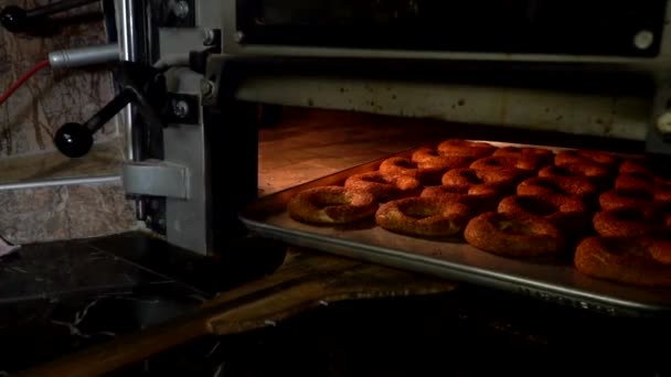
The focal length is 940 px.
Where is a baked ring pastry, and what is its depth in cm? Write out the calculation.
Pixel: (513, 235)
Opposite edges: (465, 229), (564, 241)
Span in the image = √((564 - 465)² + (241 - 229)²) = 100 px
Physical span ≈ 11.2 cm
Depth = focal length × physical span / span in the image = 940 × 11.2 / 100 = 105.3 cm
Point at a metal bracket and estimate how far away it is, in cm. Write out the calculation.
Pixel: (157, 179)
Opposite edges: (123, 174), (190, 183)
Span in the image = √((190 - 123)² + (183 - 174)²) = 68 px
Physical span ≈ 8.4 cm
Depth = focal length × physical span / span in the image = 940 × 8.4 / 68 = 116.1 cm
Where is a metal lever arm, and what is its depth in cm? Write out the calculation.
Pixel: (130, 92)
Opposite edges: (60, 150), (162, 75)
Span in the image = √((162 - 60)² + (150 - 75)²) = 127 px
Physical span ≈ 14.6 cm
Depth = focal length × physical span / span in the image = 940 × 14.6 / 127 = 108.1 cm
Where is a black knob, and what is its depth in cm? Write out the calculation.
Pixel: (73, 140)
Opposite edges: (54, 137), (92, 142)
Span in the image = √((92 - 54)² + (142 - 137)²) = 38 px
Physical span ≈ 4.2 cm
Depth = focal length × physical span / span in the image = 940 × 4.2 / 38 = 103.9 cm
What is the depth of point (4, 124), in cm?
125.6
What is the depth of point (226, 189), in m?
1.17
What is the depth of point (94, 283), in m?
1.09
